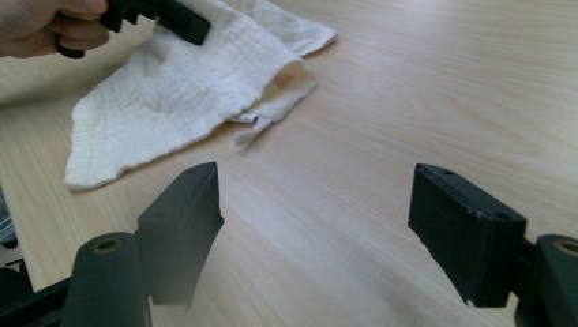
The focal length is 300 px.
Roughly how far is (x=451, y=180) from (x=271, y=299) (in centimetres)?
9.7

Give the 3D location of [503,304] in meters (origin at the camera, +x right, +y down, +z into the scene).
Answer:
(0.051, 0.033, 0.069)

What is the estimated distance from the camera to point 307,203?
0.168 m

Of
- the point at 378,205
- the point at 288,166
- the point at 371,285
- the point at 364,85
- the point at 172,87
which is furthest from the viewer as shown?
the point at 172,87

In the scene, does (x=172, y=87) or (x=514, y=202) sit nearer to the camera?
(x=514, y=202)

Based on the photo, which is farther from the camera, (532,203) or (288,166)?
(288,166)

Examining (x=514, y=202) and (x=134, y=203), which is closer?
(x=514, y=202)

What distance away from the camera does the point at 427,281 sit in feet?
0.428

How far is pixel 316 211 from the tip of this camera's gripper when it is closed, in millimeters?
55

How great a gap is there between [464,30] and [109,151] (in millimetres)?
304

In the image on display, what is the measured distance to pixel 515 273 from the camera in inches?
2.53

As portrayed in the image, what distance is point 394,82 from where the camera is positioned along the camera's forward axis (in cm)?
22.0

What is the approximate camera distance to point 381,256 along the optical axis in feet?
0.463

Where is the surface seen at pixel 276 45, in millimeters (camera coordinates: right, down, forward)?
(-10, -94, 237)

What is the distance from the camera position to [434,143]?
0.582ft

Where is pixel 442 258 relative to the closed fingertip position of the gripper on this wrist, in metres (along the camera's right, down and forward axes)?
(0.033, 0.020, -0.031)

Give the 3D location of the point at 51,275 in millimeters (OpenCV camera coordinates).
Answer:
(-137, 65, 170)

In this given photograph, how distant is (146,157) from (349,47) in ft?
0.631

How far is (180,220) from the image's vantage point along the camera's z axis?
0.069 meters

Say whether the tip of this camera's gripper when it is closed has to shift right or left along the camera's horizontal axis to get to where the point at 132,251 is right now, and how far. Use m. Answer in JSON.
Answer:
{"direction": "left", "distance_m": 0.042}

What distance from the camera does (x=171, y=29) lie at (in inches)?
10.22

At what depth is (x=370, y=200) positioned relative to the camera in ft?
0.529

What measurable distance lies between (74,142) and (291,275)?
22.3 cm

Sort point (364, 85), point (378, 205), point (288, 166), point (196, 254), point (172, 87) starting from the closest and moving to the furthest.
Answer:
1. point (196, 254)
2. point (378, 205)
3. point (288, 166)
4. point (364, 85)
5. point (172, 87)

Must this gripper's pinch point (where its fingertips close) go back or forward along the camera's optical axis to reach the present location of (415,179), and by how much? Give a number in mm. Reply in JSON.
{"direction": "back", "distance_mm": 20}

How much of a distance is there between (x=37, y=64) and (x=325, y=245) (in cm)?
45.0

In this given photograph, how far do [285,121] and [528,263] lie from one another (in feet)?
0.558
